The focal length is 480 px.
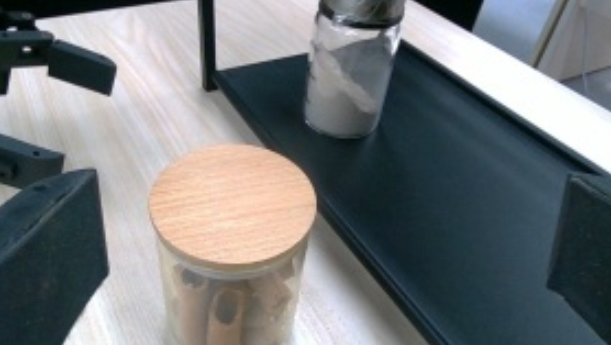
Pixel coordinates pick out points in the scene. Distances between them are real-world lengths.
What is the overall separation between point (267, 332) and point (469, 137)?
25.7cm

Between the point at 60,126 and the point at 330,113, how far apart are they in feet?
0.685

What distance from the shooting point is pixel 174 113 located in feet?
1.257

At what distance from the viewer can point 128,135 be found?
0.355 m

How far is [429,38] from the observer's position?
1.797 feet

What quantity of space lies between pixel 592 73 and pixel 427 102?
6.220 ft

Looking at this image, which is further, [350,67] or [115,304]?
[350,67]

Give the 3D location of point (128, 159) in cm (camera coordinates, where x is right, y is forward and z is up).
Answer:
(-12.7, 33.6, 0.9)

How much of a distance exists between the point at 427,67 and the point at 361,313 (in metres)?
0.301

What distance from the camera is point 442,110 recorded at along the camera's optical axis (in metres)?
0.434

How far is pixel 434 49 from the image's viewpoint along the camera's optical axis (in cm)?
52.6

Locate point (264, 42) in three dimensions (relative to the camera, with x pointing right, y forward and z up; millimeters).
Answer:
(-44, 507, 139)

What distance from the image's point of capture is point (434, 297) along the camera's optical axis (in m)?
0.281

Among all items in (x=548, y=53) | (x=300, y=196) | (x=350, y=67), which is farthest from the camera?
(x=548, y=53)

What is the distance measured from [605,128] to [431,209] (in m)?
0.207

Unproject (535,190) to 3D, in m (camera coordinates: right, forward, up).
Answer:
(0.169, 0.362, -0.013)

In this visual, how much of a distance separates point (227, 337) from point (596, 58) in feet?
6.967

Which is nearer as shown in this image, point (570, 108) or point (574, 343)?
point (574, 343)

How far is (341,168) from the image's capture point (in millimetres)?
363

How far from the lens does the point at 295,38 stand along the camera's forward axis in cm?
52.4

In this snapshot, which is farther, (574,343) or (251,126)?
(251,126)

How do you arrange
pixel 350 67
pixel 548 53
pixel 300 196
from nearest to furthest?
pixel 300 196, pixel 350 67, pixel 548 53

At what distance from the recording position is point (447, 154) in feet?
1.270
